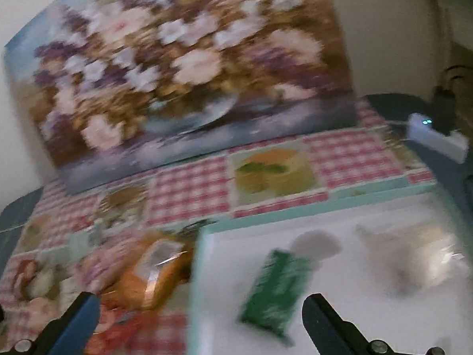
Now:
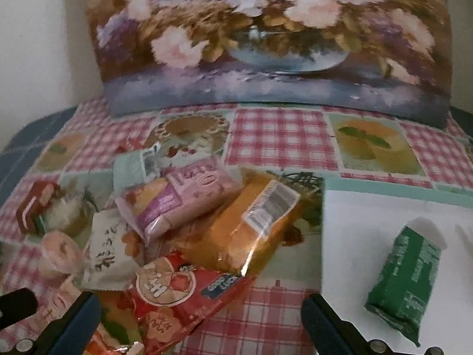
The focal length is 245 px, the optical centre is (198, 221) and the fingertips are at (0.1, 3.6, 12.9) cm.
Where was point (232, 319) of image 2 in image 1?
[150, 339]
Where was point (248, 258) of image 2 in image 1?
[144, 298]
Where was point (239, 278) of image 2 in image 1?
[135, 312]
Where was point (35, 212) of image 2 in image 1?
[24, 284]
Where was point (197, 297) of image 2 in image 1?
[110, 326]
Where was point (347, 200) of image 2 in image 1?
[229, 237]
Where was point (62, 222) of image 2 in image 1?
[43, 290]
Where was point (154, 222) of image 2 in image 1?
[92, 283]
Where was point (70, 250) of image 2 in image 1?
[51, 309]
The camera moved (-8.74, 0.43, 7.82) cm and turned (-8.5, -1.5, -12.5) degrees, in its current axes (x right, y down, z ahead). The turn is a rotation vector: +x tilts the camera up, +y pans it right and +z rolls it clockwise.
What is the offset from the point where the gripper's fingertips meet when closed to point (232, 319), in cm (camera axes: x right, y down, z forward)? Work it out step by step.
In image 1: (150, 339)
Lens distortion: too large to triangulate
Depth by eye ≈ 16.2 cm
Right of the camera ≈ 2.4 cm
Down from the camera ≈ 6.9 cm
From the fingertips = (right, down, depth) - fingertips = (2.4, 6.9, 16.2) - (0.1, 3.6, 12.9) = (2.3, 3.3, 3.3) cm
Between the fingers? no
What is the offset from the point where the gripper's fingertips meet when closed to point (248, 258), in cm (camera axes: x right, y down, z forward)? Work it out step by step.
In image 1: (144, 298)
Lens distortion: small
Corrected for the turn = (144, 298) rotated by (8.5, 1.5, 12.5) degrees = (141, 247)
Disparity in x = 141 - 248 = -107 px
Pixels from centre = 141 - 198 = -57 px
Depth = (focal length × move right - pixels from centre × move ahead) / disparity = (245 × (-8.74) - (-57) × 7.82) / (-107) = (-2141.3 - (-445.74)) / (-107) = -1695.56 / (-107) = 15.8 cm
Right of the camera = (x - centre x) × depth / focal length = (248 - 198) × 15.8 / 245 = 3.2 cm
Down from the camera = (y - centre y) × depth / focal length = (258 - 221) × 15.8 / 245 = 2.4 cm
From the fingertips = (right, down, depth) - fingertips = (3.2, 2.4, 15.8) - (0.1, 3.6, 12.9) = (3.1, -1.2, 2.9) cm
Between the fingers? no
